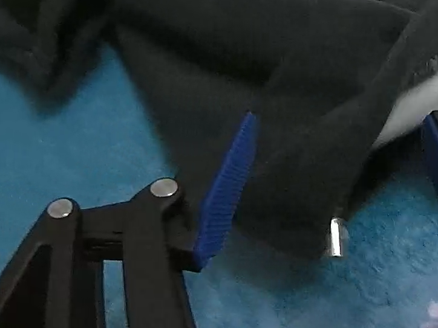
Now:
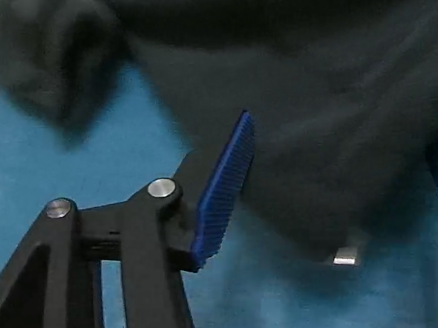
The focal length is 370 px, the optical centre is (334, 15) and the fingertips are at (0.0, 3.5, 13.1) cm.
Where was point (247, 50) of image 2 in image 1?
[239, 54]
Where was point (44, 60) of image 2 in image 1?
[37, 20]
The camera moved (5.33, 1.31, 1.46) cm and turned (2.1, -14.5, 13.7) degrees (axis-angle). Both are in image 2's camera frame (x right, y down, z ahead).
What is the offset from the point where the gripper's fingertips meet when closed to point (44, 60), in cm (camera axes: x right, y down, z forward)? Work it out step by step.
In image 1: (37, 20)
Lens distortion: too large to triangulate
Depth ≈ 15.7 cm
Right of the camera ≈ -16.0 cm
Down from the camera ≈ 2.5 cm
From the fingertips = (right, down, depth) − fingertips = (-16.0, 2.5, 15.7) − (0.0, 3.5, 13.1) = (-16.0, -1.0, 2.6) cm
Between the fingers? no
